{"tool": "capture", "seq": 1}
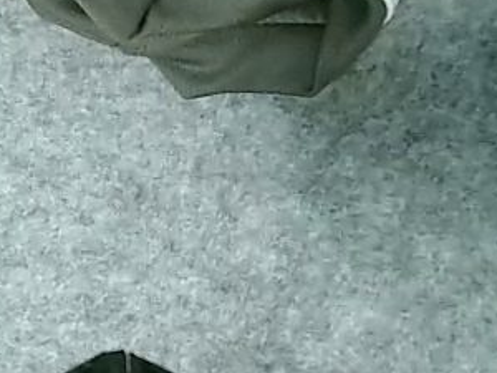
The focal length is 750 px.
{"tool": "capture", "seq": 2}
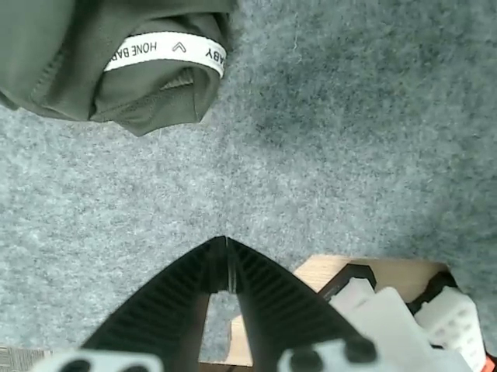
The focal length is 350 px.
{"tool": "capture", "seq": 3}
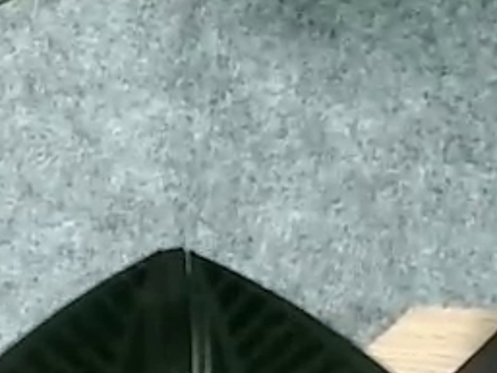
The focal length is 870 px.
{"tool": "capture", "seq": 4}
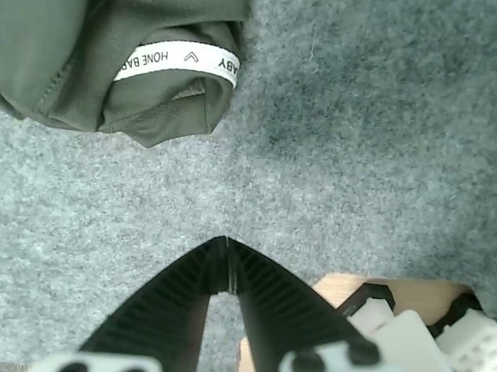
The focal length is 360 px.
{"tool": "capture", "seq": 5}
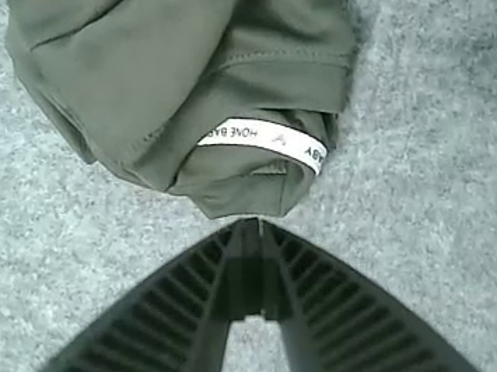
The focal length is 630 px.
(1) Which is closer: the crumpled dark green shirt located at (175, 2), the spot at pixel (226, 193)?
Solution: crumpled dark green shirt located at (175, 2)
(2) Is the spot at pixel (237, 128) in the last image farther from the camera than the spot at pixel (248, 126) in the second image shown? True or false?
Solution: True
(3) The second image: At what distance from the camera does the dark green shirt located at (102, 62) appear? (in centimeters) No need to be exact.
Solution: 14
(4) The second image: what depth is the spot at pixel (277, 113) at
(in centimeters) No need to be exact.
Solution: 17
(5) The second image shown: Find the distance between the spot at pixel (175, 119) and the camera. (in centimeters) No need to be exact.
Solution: 16
